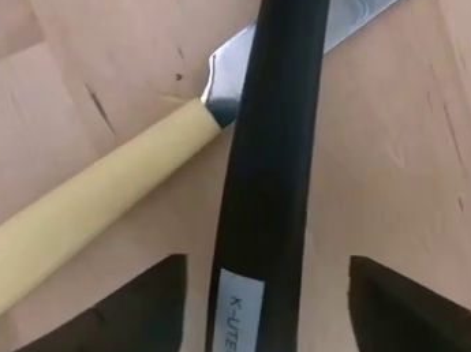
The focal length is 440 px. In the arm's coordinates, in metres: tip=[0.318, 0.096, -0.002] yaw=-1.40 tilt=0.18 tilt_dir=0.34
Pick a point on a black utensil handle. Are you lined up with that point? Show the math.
Black utensil handle: pixel (261, 223)
Spot straight below the gripper: (274, 272)
Error right in the image: about -0.004 m
Error up in the image: about 0.018 m
Image right, in the arm's axes = (cos(yaw), sin(yaw)) = (cos(-1.40), sin(-1.40)) = (0.170, -0.985)
Image up, in the arm's axes = (-sin(yaw), cos(yaw)) = (0.985, 0.170)
Move = error right * image right + error up * image up = -0.004 * (0.170, -0.985) + 0.018 * (0.985, 0.170) = (0.017, 0.007) m
Target = tip + move = (0.318, 0.096) + (0.017, 0.007) = (0.335, 0.103) m
Length of the move = sqrt(0.017^2 + 0.007^2) = 0.018 m
Lined up (within 0.02 m)? 0.018 < 0.02, so yes
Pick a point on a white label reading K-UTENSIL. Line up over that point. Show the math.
White label reading K-UTENSIL: pixel (240, 289)
Spot straight below the gripper: (274, 272)
Error right in the image: about -0.008 m
Error up in the image: about 0.005 m (as if seen from straight overhead; perspective puts the point's pixel below the landing spot)
Image right, in the arm's axes = (cos(yaw), sin(yaw)) = (cos(-1.40), sin(-1.40)) = (0.170, -0.985)
Image up, in the arm's axes = (-sin(yaw), cos(yaw)) = (0.985, 0.170)
Move = error right * image right + error up * image up = -0.008 * (0.170, -0.985) + 0.005 * (0.985, 0.170) = (0.004, 0.009) m
Target = tip + move = (0.318, 0.096) + (0.004, 0.009) = (0.322, 0.105) m
Length of the move = sqrt(0.004^2 + 0.009^2) = 0.010 m
Lined up before moving (within 0.02 m)? 0.010 < 0.02, so yes
